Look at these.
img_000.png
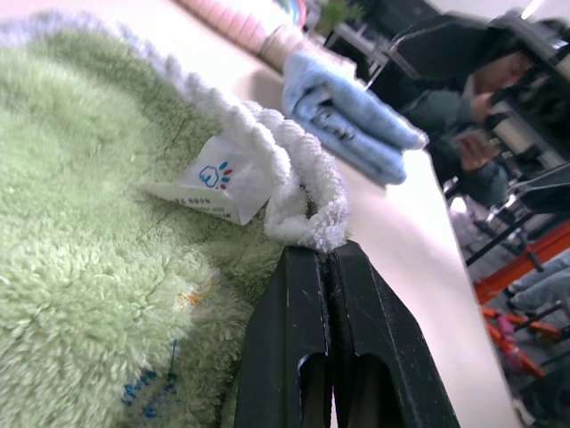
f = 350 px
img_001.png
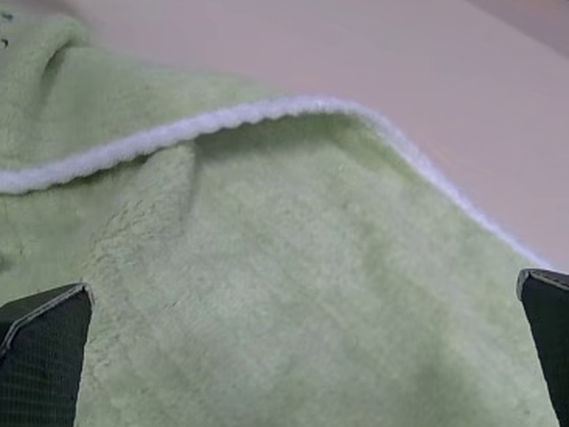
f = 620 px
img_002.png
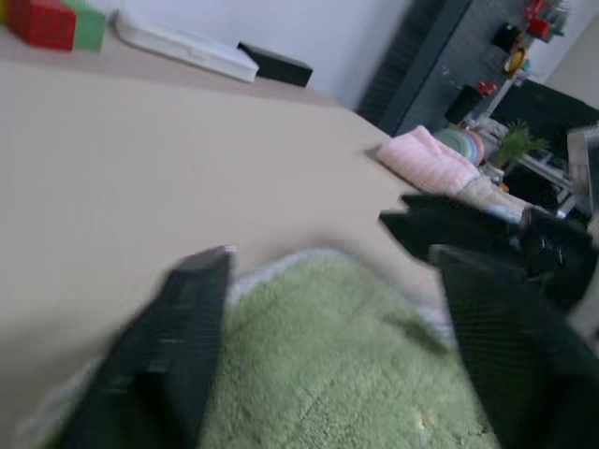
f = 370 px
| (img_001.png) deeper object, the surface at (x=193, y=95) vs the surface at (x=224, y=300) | the surface at (x=193, y=95) |
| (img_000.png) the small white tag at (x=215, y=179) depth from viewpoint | 0.115 meters |
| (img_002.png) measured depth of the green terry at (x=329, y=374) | 0.130 meters |
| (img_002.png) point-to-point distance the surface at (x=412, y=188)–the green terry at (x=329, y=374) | 0.409 meters |
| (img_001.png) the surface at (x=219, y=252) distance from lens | 0.240 meters |
